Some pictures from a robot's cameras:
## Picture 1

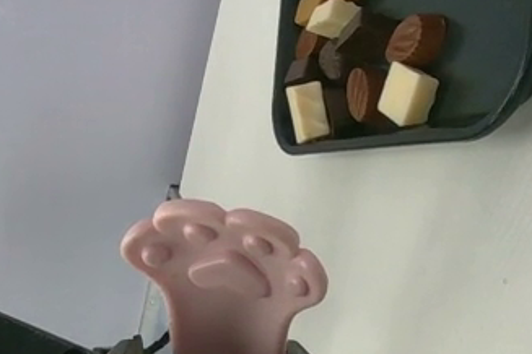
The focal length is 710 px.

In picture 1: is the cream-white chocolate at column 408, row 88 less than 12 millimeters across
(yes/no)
No

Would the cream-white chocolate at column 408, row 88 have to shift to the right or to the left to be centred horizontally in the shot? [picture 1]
Left

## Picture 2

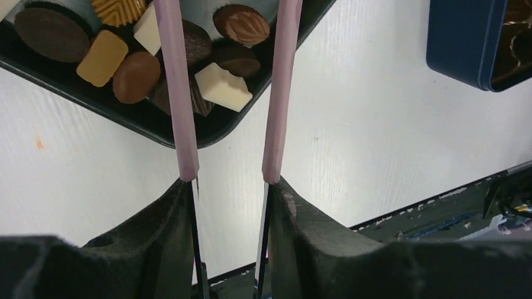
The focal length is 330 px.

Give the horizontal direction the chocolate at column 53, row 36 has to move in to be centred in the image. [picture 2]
Right

